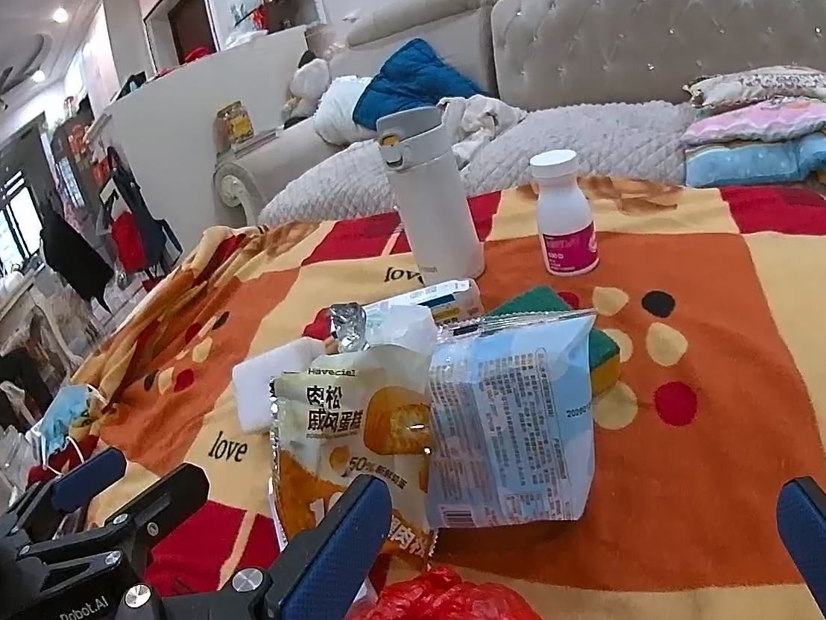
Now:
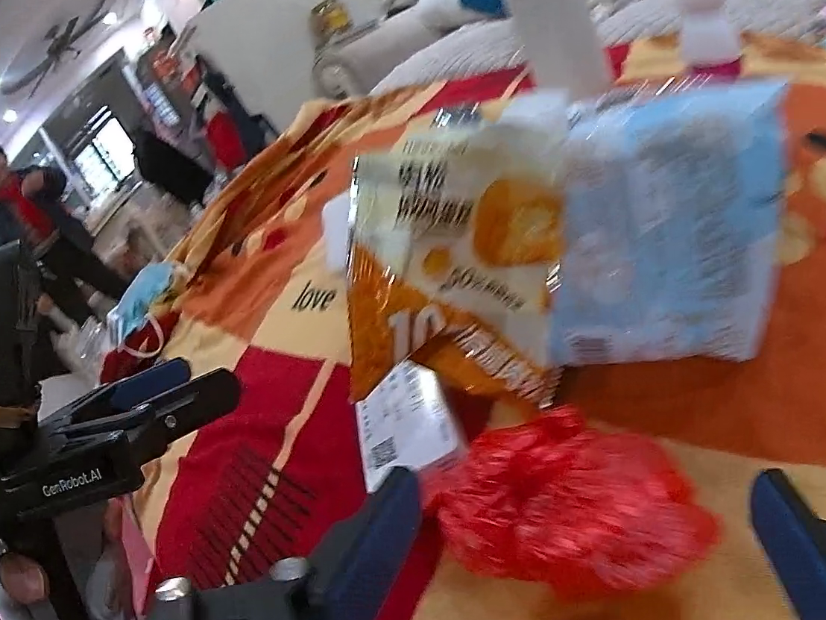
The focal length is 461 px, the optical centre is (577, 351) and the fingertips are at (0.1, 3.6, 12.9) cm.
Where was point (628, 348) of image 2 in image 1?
[486, 517]
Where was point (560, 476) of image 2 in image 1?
[442, 617]
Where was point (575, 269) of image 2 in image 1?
[441, 462]
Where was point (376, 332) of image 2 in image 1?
[301, 516]
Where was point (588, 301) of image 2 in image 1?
[453, 486]
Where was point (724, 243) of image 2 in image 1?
[547, 445]
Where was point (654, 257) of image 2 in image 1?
[498, 456]
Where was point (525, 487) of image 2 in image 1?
out of view
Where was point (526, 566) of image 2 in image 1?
out of view
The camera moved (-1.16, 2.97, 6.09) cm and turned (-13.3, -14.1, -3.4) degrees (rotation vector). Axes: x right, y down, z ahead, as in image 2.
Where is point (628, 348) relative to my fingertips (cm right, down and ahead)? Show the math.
In image 1: (486, 517)
Lens distortion: too large to triangulate
Depth by eye ≈ 16.6 cm
Right of the camera = (x − centre x) × depth ÷ focal length = (628 − 577) × 16.6 ÷ 461 = 1.8 cm
Down from the camera = (y − centre y) × depth ÷ focal length = (348 − 351) × 16.6 ÷ 461 = -0.1 cm
Offset = (right, down, depth) − fingertips = (1.8, -0.1, 16.6) − (0.1, 3.6, 12.9) = (1.7, -3.7, 3.7) cm
Between the fingers? no
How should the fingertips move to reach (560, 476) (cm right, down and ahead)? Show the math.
In image 1: (442, 617)
Lens distortion: too large to triangulate
Depth by eye ≈ 12.2 cm
Right of the camera = (x − centre x) × depth ÷ focal length = (560 − 577) × 12.2 ÷ 461 = -0.4 cm
Down from the camera = (y − centre y) × depth ÷ focal length = (476 − 351) × 12.2 ÷ 461 = 3.3 cm
Offset = (right, down, depth) − fingertips = (-0.4, 3.3, 12.2) − (0.1, 3.6, 12.9) = (-0.5, -0.3, -0.7) cm
Between the fingers? yes
